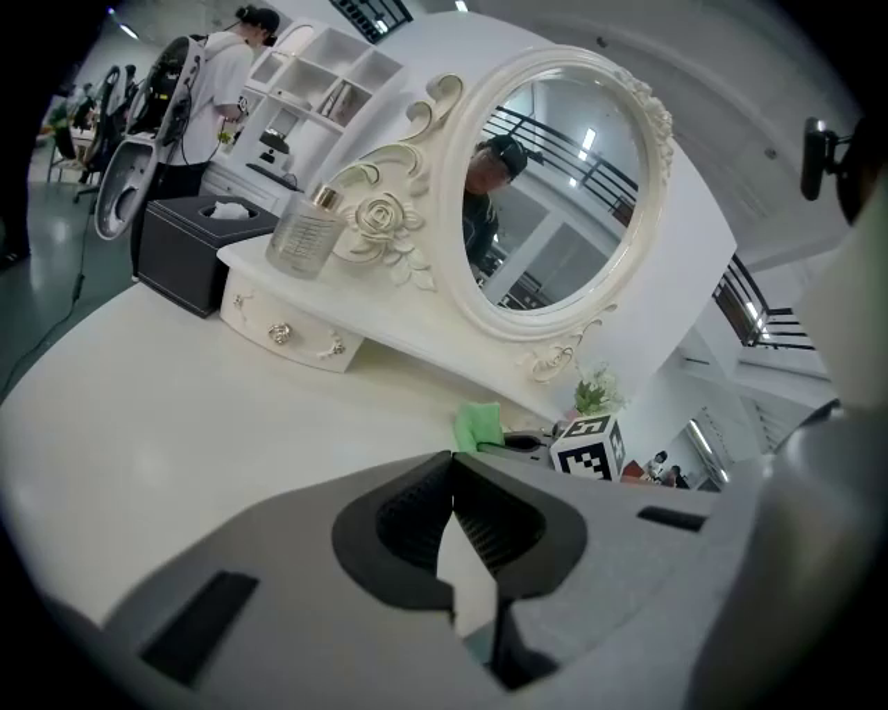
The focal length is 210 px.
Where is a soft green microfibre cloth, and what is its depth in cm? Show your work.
Position in the image: (476, 425)
Edge pixels: (454, 429), (499, 422)
Size in the image = sqrt((499 - 454)^2 + (429 - 422)^2) = 46 px
Physical size ≈ 7.3 cm
Distance = focal length * physical size / size in the image = 210 * 7.3 / 46 = 33.3 cm
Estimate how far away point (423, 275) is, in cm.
32.4
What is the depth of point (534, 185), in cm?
234.8
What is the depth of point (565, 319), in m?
0.449
